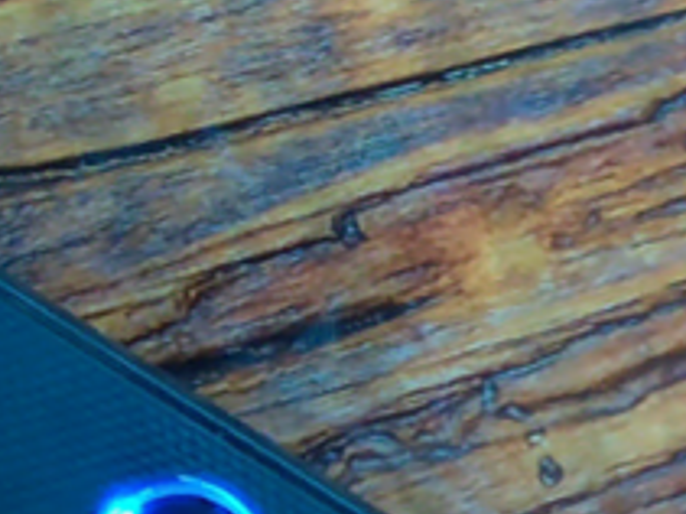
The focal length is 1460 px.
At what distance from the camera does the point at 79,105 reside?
0.328m

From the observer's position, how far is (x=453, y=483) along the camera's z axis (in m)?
0.348

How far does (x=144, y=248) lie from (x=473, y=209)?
0.076 meters

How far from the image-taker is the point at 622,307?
34.8 cm

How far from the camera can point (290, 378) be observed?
0.341 metres

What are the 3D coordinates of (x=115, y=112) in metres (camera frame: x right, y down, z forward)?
(-0.051, -0.033, 0.329)

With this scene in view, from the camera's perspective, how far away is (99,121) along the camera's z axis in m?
0.329

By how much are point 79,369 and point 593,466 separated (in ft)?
0.434

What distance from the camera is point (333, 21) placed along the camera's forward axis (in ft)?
1.090

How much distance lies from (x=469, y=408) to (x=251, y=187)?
7.2 cm

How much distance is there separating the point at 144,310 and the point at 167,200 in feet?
0.086

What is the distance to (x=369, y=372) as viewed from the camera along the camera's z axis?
13.51 inches

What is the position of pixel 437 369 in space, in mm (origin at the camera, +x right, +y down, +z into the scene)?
(22, 26, 345)

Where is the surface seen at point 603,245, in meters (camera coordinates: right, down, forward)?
(0.059, -0.003, 0.346)

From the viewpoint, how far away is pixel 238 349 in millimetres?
339

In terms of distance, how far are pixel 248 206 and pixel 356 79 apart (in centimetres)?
3.8

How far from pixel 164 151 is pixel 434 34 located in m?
0.067

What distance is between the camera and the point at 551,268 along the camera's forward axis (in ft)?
1.132
